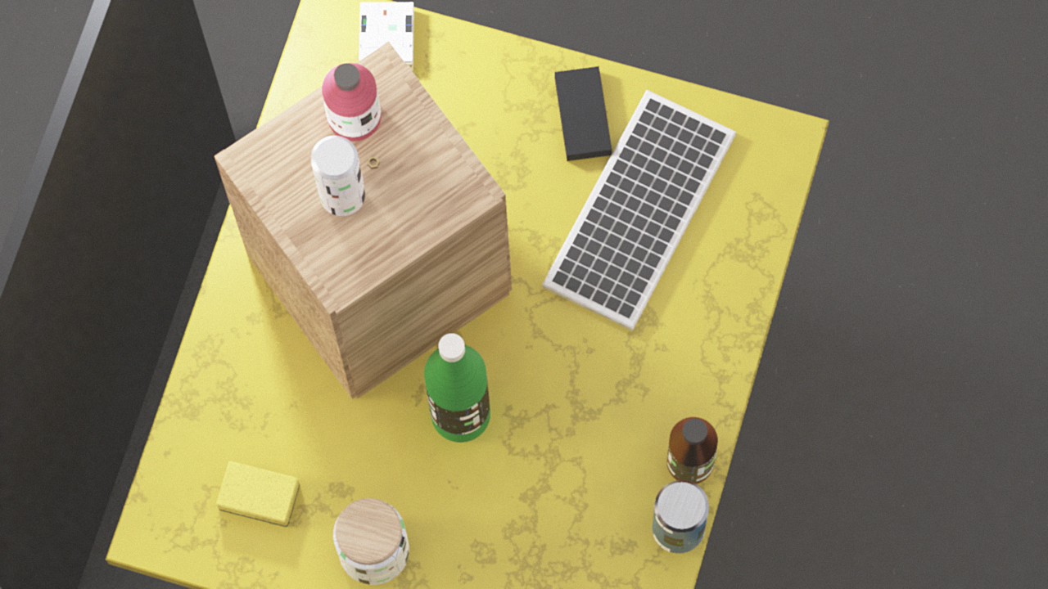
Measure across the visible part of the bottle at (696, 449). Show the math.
True span ≈ 5.9 cm
Opposite edges: (668, 445), (715, 453)
Span in pixels = √((715 - 668)² + (453 - 445)²) = 48 px
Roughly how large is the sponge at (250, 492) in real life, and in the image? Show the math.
True span ≈ 9.3 cm
Opposite edges: (222, 485), (294, 503)
Span in pixels = √((294 - 222)² + (503 - 485)²) = 74 px
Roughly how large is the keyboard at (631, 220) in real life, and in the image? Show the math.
True span ≈ 30.2 cm
Opposite edges: (586, 308), (690, 110)
Span in pixels = √((690 - 586)² + (308 - 110)²) = 224 px
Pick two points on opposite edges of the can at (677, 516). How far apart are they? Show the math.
True span ≈ 6.4 cm
Opposite edges: (654, 513), (705, 520)
Span in pixels = √((705 - 654)² + (520 - 513)²) = 51 px
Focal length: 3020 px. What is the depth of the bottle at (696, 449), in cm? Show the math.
Depth = focal length · true span / span in pixels = 3020 · 5.9 / 48 = 371.2 cm
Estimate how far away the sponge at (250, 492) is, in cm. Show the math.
Depth = focal length · true span / span in pixels = 3020 · 9.3 / 74 = 379.5 cm
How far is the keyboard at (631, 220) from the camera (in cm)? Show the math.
Depth = focal length · true span / span in pixels = 3020 · 30.2 / 224 = 407.2 cm
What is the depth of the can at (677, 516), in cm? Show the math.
Depth = focal length · true span / span in pixels = 3020 · 6.4 / 51 = 379.0 cm
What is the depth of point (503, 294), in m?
3.866
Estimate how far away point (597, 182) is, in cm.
391.5
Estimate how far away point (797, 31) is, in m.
4.836
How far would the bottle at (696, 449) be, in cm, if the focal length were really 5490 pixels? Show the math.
Depth = focal length · true span / span in pixels = 5490 · 5.9 / 48 = 674.8 cm
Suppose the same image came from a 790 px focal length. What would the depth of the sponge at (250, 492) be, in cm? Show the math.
Depth = focal length · true span / span in pixels = 790 · 9.3 / 74 = 99.3 cm
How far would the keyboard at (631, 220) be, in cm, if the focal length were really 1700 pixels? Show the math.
Depth = focal length · true span / span in pixels = 1700 · 30.2 / 224 = 229.2 cm
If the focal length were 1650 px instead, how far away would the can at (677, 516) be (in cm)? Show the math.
Depth = focal length · true span / span in pixels = 1650 · 6.4 / 51 = 207.1 cm
